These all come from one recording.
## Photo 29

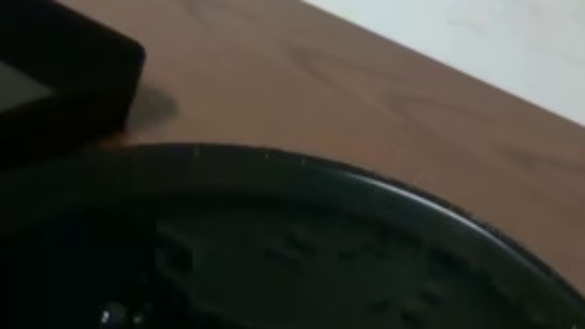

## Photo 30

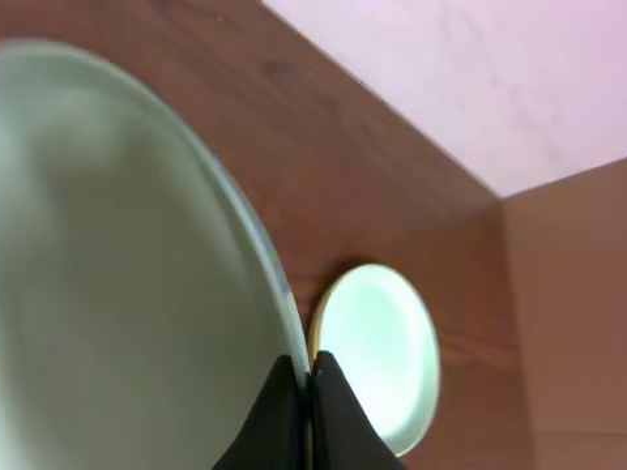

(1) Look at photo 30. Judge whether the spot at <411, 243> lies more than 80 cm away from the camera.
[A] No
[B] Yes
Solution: [A] No
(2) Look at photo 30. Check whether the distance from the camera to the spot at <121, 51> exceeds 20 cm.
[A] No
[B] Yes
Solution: [B] Yes
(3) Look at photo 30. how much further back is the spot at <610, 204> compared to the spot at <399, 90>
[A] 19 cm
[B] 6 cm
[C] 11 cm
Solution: [C] 11 cm
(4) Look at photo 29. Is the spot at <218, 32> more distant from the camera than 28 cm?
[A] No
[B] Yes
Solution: [B] Yes
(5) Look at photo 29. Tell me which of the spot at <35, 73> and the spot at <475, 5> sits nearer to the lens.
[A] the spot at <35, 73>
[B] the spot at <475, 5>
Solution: [A] the spot at <35, 73>
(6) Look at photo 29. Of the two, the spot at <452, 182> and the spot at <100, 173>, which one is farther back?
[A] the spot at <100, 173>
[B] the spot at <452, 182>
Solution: [B] the spot at <452, 182>
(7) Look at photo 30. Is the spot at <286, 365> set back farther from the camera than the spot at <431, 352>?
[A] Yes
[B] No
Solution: [B] No
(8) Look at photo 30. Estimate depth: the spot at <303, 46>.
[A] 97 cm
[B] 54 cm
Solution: [B] 54 cm
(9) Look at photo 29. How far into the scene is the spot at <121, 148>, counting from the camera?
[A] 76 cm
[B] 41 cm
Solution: [B] 41 cm
